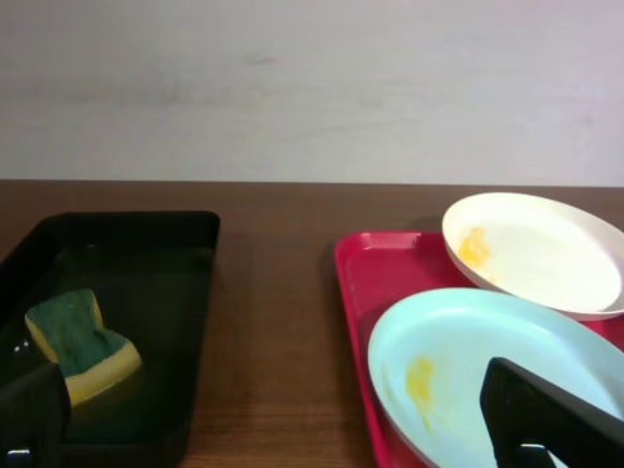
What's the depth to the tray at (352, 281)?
418 millimetres
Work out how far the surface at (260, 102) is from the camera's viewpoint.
571 millimetres
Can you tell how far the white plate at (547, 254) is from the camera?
468 millimetres
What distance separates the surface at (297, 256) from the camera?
453 millimetres
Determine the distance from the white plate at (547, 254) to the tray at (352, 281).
217 millimetres
